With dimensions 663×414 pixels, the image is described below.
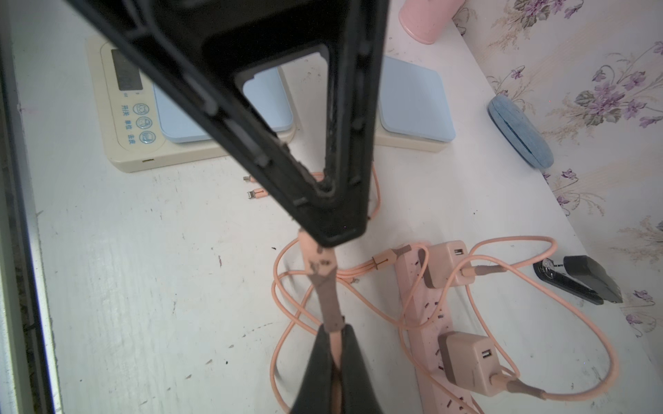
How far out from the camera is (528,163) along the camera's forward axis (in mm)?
458

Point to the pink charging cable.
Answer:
(328, 301)

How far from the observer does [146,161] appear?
21.2cm

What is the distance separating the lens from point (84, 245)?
7.50 inches

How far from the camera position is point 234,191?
24.5 centimetres

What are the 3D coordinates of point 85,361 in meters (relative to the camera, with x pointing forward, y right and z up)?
(0.171, -0.183, -0.107)

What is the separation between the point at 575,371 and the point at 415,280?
0.306 meters

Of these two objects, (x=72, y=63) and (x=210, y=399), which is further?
(x=72, y=63)

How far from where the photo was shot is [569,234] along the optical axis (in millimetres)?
434

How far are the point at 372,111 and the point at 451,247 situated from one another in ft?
0.697

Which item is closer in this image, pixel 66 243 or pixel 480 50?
pixel 66 243

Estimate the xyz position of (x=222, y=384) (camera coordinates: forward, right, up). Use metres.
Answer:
(0.193, -0.093, -0.139)

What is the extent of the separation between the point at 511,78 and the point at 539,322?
1.455 feet

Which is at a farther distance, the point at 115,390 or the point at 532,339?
the point at 532,339

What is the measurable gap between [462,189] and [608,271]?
359mm

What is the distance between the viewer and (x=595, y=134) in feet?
1.357

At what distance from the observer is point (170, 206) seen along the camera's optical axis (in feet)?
0.724

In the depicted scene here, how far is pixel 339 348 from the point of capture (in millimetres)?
78
